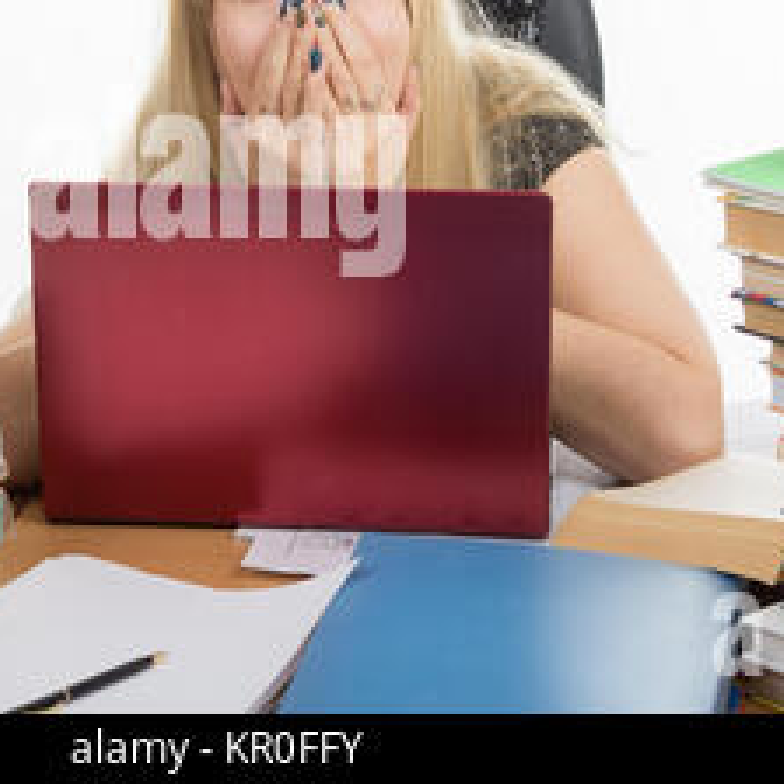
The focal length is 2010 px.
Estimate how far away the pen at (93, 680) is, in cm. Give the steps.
Edge pixels: (13, 714), (162, 654)
True span parallel to the image plane ≈ 9.3 cm
Apparent span = √((162 − 13)² + (714 − 654)²) = 161 px
Distance = focal length × true span / apparent span = 2010 × 9.3 / 161 = 116.1 cm
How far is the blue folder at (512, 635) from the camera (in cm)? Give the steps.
Edge pixels: (317, 624), (736, 624)
True span parallel to the image plane ≈ 25.6 cm
Apparent span = 736 − 317 = 419 px
Distance = focal length × true span / apparent span = 2010 × 25.6 / 419 = 122.8 cm
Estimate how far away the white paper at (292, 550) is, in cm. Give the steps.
Edge pixels: (244, 552), (355, 554)
True span parallel to the image plane ≈ 7.6 cm
Apparent span = √((355 − 244)² + (554 − 552)²) = 111 px
Distance = focal length × true span / apparent span = 2010 × 7.6 / 111 = 137.6 cm
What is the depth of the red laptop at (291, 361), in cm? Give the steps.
Edge pixels: (37, 357), (548, 364)
True span parallel to the image plane ≈ 35.2 cm
Apparent span = √((548 − 37)² + (364 − 357)²) = 511 px
Distance = focal length × true span / apparent span = 2010 × 35.2 / 511 = 138.5 cm
